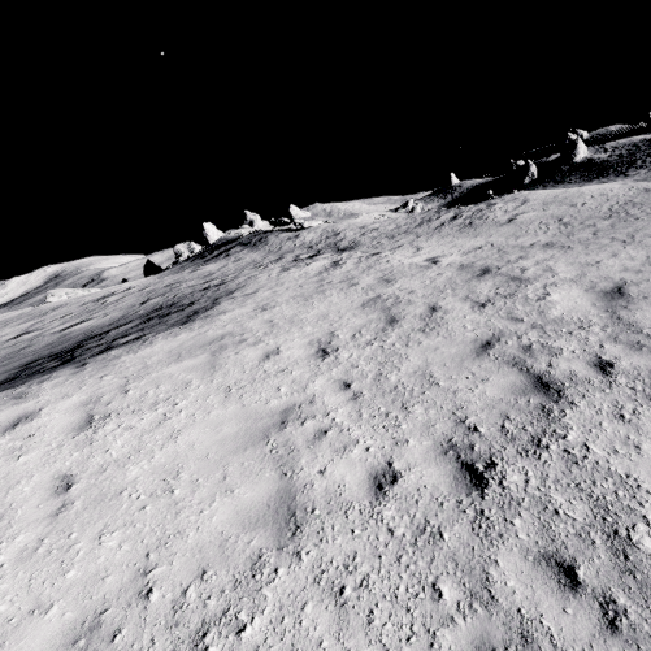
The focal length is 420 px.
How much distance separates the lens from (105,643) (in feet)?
12.1

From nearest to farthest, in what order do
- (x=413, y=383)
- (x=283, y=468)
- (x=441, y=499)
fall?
(x=441, y=499), (x=283, y=468), (x=413, y=383)

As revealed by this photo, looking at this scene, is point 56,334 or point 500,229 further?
point 500,229

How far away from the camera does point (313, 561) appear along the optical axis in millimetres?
4016

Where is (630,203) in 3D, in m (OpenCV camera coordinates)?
(13.99, -5.58, 18.14)

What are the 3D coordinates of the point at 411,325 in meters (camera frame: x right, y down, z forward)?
(1.93, 0.01, 9.09)

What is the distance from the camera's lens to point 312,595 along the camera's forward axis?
12.2 ft

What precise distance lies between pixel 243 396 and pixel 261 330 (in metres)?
3.16

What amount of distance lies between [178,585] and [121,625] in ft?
1.70

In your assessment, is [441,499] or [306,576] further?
[441,499]

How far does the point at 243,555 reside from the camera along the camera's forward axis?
4231 mm

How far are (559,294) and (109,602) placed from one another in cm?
994

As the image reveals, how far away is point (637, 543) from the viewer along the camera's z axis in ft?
11.5

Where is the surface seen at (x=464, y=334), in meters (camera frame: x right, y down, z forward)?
(2.83, 0.19, 8.20)

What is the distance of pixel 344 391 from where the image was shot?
6860 millimetres

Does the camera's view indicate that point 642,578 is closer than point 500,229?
Yes

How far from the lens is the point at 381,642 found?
10.7ft

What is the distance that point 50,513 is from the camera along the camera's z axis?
525 cm

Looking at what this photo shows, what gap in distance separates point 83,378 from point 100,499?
3775 mm

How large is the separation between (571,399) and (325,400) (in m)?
3.61

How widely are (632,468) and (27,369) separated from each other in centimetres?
1291

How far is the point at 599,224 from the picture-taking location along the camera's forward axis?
51.8ft

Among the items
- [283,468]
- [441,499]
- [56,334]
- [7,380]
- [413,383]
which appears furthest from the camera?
[56,334]
